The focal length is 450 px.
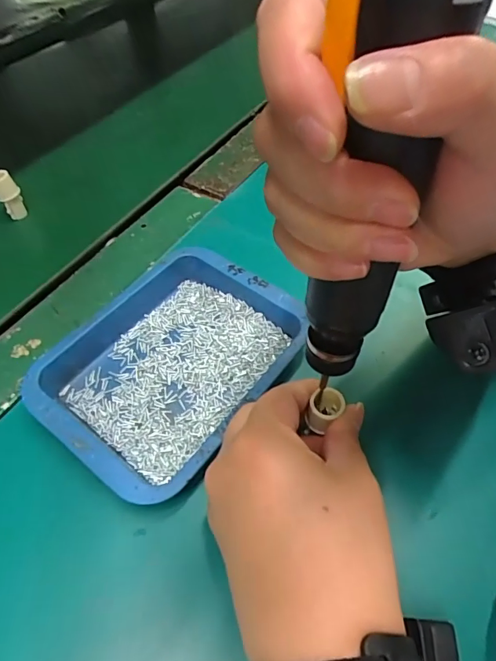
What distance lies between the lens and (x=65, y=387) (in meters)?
0.28

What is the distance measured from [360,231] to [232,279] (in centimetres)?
18.2

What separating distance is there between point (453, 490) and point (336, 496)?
114 mm

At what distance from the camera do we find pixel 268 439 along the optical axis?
0.622ft

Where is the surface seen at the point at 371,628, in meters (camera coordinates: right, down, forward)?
(0.042, 0.100, 0.154)

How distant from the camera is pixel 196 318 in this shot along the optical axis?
31.2 cm

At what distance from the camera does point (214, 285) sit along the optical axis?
0.32 meters

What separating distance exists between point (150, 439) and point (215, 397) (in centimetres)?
4.6

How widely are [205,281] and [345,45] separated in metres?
0.23

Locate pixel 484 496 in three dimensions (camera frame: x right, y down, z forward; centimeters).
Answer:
(13.2, 9.2, 25.4)

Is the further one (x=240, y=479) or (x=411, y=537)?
(x=411, y=537)

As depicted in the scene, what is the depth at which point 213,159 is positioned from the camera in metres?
0.42

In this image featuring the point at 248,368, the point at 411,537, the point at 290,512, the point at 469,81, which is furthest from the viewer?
the point at 248,368

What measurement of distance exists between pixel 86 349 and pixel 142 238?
4.49 inches

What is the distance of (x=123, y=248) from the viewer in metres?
0.36

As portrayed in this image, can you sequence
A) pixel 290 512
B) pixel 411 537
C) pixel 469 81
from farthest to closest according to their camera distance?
1. pixel 411 537
2. pixel 290 512
3. pixel 469 81

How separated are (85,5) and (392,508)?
0.79 m

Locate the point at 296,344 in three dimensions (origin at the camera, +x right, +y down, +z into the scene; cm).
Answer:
(3.0, 0.8, 27.9)

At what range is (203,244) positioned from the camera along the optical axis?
1.201 feet

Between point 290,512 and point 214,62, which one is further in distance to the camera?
point 214,62

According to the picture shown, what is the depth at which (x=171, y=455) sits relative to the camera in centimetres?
25.5

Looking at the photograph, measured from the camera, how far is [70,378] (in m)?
0.29

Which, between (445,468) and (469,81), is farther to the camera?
(445,468)
